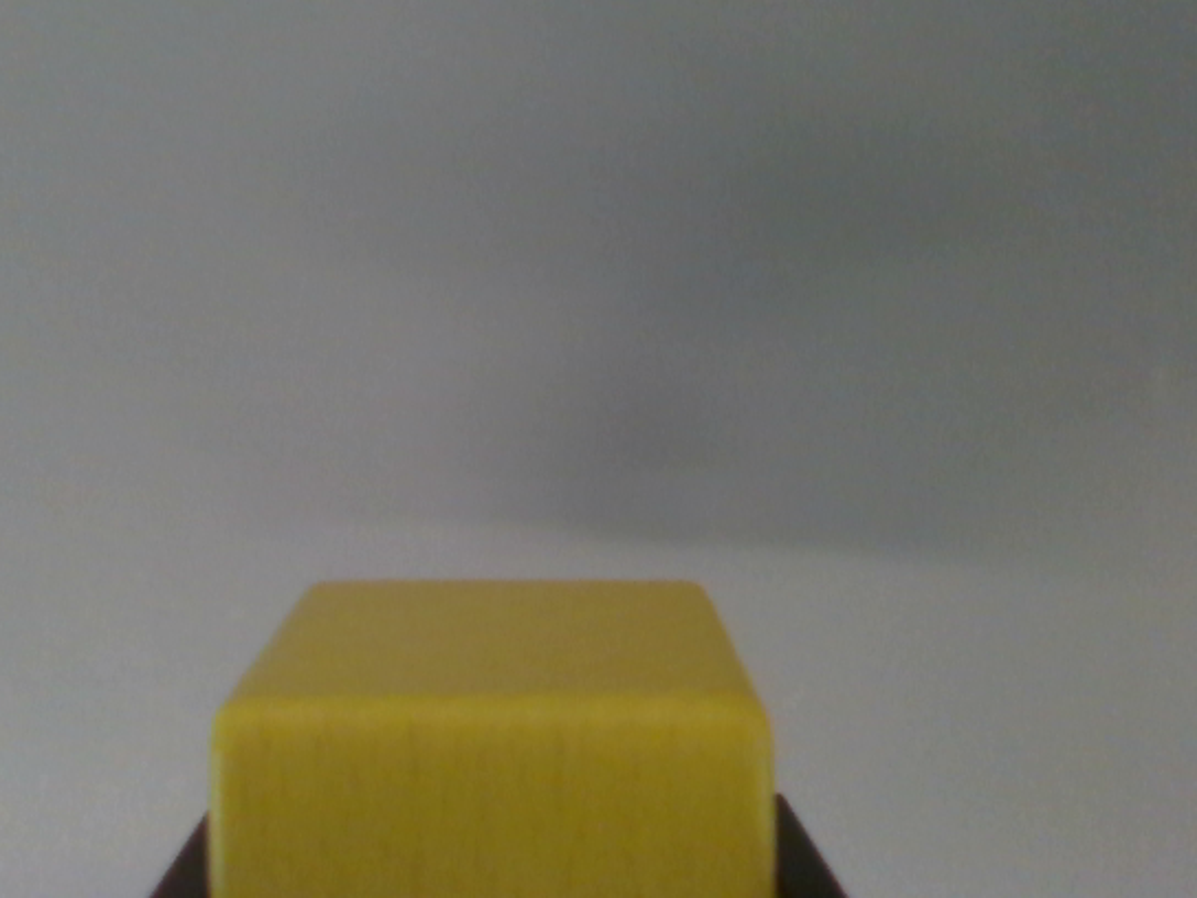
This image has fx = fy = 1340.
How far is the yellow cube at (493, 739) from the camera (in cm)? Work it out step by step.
Real size: about 4.0 cm
Opposite edges: (214, 739), (769, 739)
Apparent size = 769 - 214 = 555 px
Distance from the camera = focal length * real size / apparent size = 1340 * 4.0 / 555 = 9.7 cm
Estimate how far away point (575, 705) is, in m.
0.098
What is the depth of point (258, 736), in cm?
9.7
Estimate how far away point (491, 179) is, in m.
0.204
